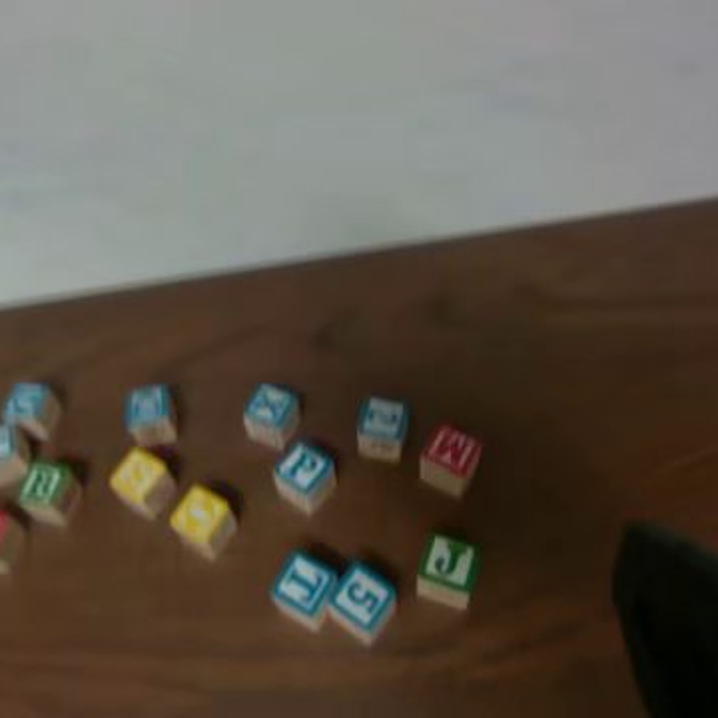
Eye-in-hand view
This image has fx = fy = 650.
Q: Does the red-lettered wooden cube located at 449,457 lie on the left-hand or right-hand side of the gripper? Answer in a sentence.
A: From the hand's current position, the red-lettered wooden cube located at 449,457 is to the right.
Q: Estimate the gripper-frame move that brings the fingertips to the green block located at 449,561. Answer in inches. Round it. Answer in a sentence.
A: In the end effector's own frame, reaching the green block located at 449,561 takes a move of 4 inches right, 8 inches down and 9 inches forward.
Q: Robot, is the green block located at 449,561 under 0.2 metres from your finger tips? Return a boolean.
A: false
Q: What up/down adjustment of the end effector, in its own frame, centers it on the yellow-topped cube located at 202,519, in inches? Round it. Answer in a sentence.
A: The gripper's vertical error to the yellow-topped cube located at 202,519, expressed in its own frame, is 8 inches down.
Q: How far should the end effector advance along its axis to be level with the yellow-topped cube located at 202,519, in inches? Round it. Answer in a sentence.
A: The approach depth from the fingertips to the yellow-topped cube located at 202,519 is about 10 inches.
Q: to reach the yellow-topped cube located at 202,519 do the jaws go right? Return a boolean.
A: false
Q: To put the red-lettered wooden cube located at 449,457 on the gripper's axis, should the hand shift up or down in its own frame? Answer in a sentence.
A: To aim directly at the red-lettered wooden cube located at 449,457, the end effector must shift, in its own frame, down.
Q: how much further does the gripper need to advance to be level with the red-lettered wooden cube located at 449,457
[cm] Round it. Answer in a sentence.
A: The gripper's remaining advance to be level with the red-lettered wooden cube located at 449,457 is 28 centimetres.
